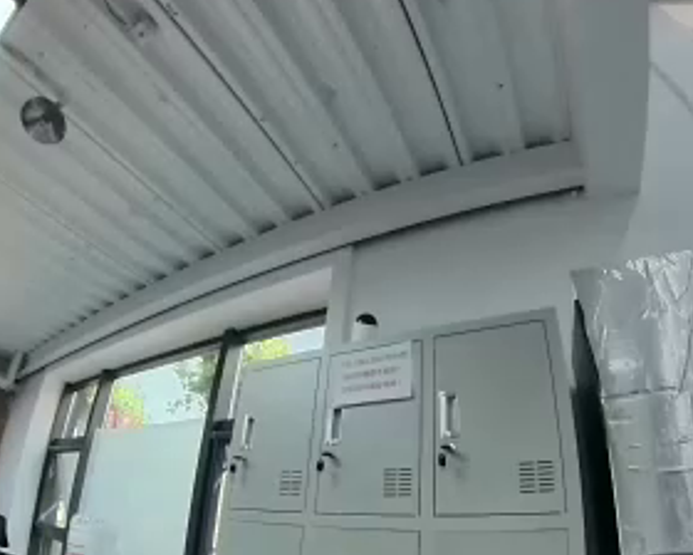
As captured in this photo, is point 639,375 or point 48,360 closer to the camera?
point 639,375

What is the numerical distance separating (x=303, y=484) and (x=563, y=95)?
1679 mm

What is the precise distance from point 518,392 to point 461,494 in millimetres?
241

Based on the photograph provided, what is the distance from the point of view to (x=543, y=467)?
0.58 metres

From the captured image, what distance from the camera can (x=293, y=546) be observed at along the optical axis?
2.311 feet

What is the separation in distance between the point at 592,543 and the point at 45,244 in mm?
3142

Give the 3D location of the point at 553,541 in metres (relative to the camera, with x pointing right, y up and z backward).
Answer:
(0.367, -0.443, -0.483)

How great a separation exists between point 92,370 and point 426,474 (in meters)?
3.58

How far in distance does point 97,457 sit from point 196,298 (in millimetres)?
1734

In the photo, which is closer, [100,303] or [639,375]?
[639,375]

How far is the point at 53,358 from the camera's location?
10.406ft

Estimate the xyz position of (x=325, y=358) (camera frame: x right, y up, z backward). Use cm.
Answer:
(-5.9, -21.3, -99.4)

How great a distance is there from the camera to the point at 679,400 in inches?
21.26

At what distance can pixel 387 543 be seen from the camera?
61.7 centimetres

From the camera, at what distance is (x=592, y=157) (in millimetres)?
1301

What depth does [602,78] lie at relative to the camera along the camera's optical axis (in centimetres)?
108.4

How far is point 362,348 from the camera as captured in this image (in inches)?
37.49

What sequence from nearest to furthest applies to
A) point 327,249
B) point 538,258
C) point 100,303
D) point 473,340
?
point 473,340, point 538,258, point 327,249, point 100,303

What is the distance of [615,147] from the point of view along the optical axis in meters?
1.25

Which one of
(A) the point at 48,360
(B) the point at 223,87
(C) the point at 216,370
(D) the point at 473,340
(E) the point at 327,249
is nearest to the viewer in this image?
(D) the point at 473,340

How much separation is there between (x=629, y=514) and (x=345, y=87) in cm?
165.5

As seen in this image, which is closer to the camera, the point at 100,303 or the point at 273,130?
the point at 273,130

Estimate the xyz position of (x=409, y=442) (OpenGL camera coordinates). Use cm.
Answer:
(13.4, -34.8, -73.7)
